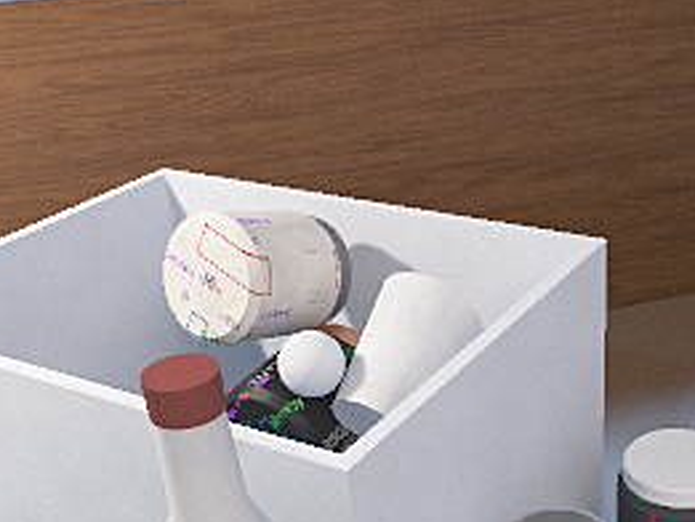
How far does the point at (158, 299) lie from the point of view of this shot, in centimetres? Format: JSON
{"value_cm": 92.7}
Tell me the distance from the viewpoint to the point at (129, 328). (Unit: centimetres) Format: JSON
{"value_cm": 90.4}
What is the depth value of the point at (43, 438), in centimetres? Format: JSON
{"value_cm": 62.2}
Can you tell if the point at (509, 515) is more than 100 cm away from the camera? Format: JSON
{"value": false}
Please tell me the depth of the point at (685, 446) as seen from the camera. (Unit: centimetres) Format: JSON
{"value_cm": 68.1}
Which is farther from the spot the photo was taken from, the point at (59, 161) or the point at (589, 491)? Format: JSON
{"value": "point at (59, 161)"}
